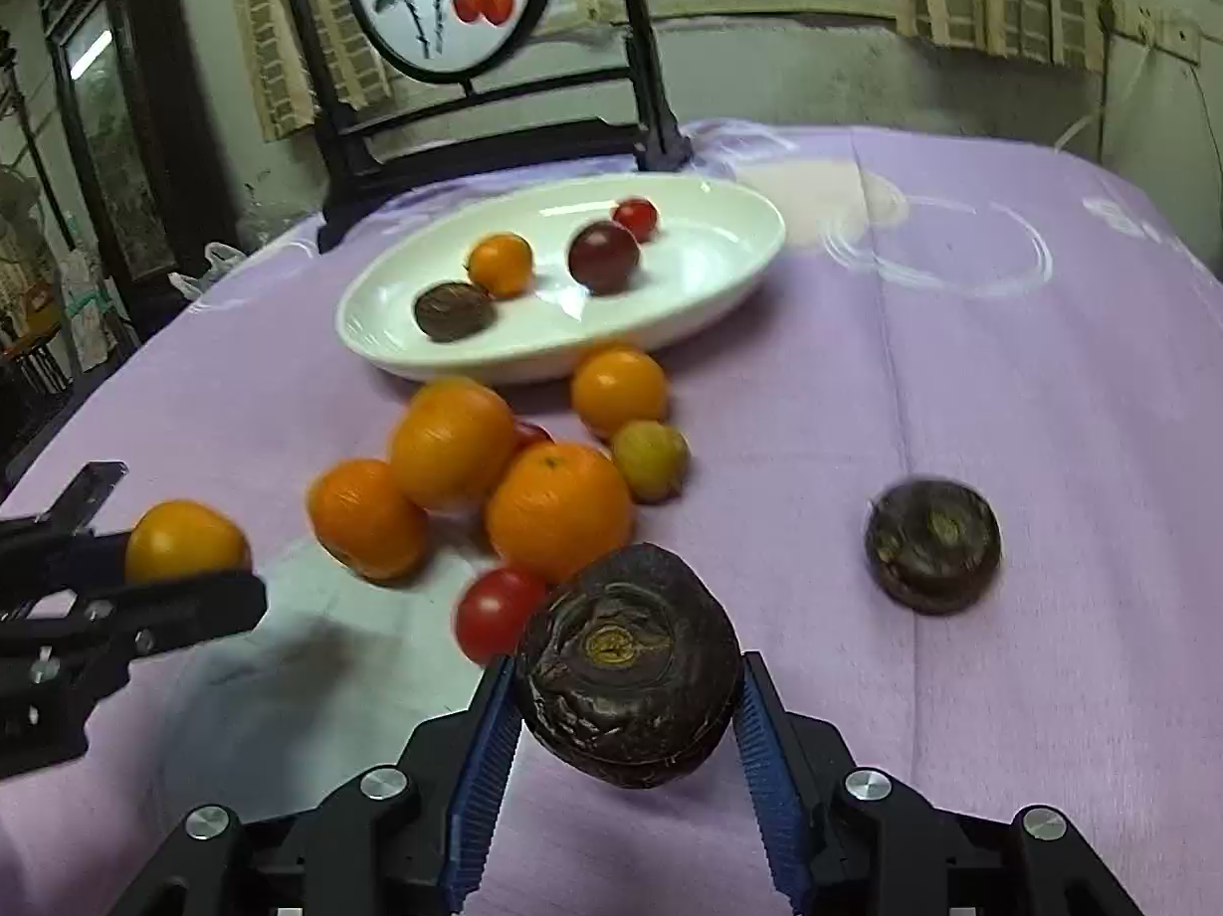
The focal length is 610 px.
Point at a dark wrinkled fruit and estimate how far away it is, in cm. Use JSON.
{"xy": [627, 686], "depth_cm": 10.6}
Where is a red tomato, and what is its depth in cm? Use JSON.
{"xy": [501, 601], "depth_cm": 16.9}
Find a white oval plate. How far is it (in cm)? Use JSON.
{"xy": [711, 251], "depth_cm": 33.5}
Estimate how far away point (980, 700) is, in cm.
14.4
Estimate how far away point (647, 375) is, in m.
0.229
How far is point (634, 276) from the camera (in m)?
0.330
